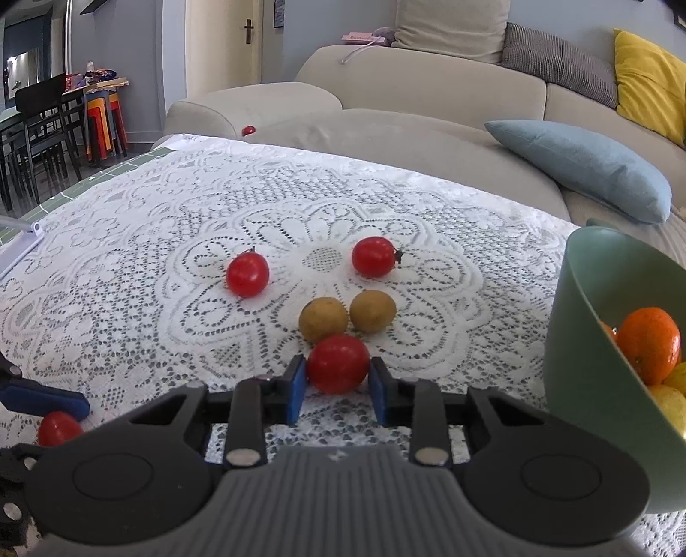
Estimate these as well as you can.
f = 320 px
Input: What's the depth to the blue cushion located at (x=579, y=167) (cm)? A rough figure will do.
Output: 47 cm
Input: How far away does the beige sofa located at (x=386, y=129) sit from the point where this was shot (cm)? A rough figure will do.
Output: 66 cm
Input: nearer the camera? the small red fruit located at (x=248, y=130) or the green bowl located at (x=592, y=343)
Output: the green bowl
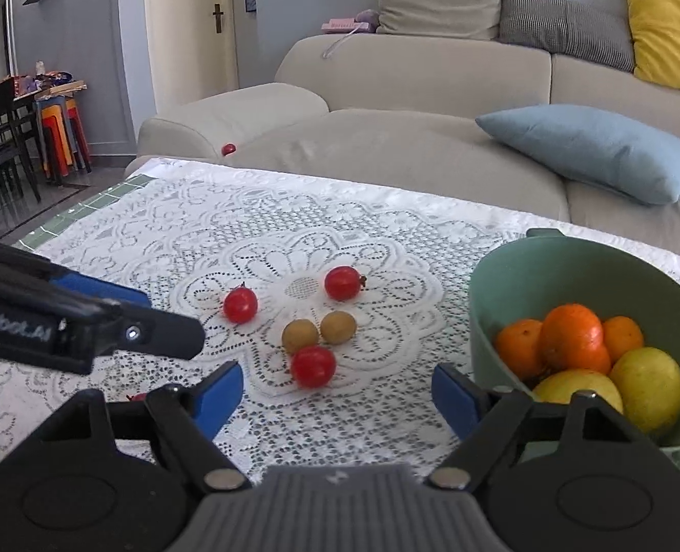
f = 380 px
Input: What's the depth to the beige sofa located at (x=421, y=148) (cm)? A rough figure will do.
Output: 73 cm
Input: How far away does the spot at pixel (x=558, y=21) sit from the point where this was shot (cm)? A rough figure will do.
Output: 90 cm
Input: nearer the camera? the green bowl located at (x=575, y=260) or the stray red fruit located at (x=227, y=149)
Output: the green bowl
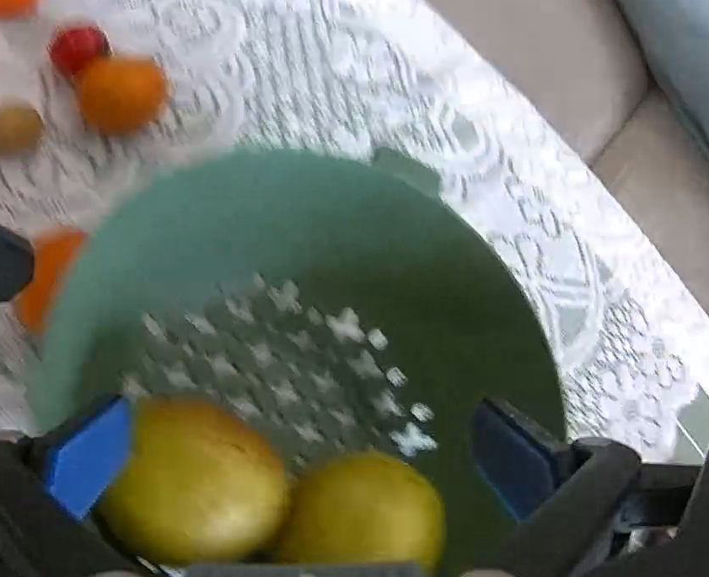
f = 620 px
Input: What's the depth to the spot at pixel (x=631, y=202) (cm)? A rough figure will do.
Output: 50 cm
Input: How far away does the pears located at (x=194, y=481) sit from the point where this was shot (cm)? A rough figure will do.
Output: 19 cm
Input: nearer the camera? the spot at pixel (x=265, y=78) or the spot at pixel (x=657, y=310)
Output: the spot at pixel (x=265, y=78)
